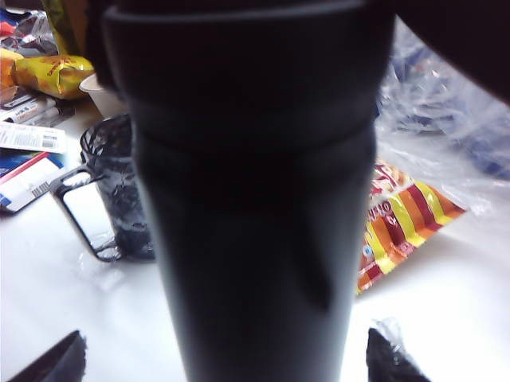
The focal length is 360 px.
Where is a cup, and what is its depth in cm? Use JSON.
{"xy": [105, 143], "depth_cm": 27.1}
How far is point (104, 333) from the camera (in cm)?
23.8
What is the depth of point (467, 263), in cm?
27.6
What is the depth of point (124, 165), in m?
0.237
